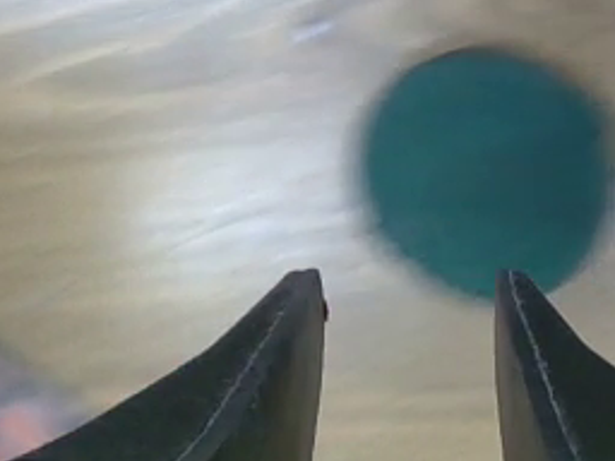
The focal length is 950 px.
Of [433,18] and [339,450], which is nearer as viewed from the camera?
[433,18]

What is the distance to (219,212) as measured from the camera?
0.21 meters

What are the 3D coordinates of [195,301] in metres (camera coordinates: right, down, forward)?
(-0.025, 0.016, 0.226)

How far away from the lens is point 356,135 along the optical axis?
19.6 centimetres

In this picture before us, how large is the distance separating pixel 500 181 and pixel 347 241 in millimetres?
38

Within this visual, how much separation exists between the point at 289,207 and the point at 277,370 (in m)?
0.10

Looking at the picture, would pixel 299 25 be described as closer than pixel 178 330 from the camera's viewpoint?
Yes

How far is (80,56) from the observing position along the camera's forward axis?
0.21 metres

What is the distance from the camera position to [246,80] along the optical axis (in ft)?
0.65

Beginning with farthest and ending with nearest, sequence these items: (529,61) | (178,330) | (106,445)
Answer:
1. (178,330)
2. (529,61)
3. (106,445)

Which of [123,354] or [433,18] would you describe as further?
[123,354]

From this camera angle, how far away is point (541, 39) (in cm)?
17.6

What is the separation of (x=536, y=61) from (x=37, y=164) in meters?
0.12

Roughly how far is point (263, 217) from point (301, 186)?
1.2cm

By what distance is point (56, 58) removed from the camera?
209mm

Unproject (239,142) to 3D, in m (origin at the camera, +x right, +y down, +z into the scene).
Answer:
(-0.014, -0.019, 0.205)

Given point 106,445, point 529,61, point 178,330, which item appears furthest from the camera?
point 178,330

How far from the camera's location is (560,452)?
0.08 meters

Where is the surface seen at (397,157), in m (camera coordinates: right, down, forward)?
(0.019, -0.015, 0.194)

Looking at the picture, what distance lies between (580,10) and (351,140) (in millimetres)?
54

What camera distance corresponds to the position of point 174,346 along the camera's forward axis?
0.23m

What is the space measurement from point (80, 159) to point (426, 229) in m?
0.08

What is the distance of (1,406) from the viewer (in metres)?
0.26
